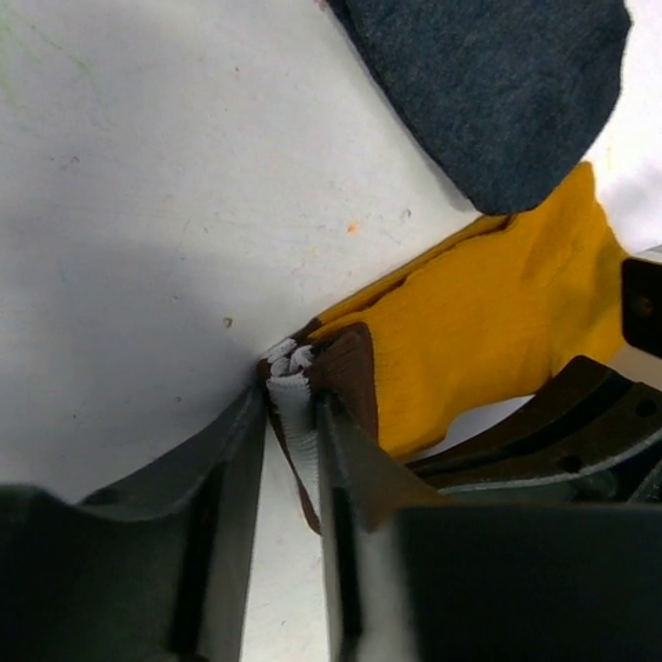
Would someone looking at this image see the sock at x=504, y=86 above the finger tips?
yes
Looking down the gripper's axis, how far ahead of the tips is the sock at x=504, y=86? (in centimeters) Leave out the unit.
7.1
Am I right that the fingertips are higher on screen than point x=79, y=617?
yes
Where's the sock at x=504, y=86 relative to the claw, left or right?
right
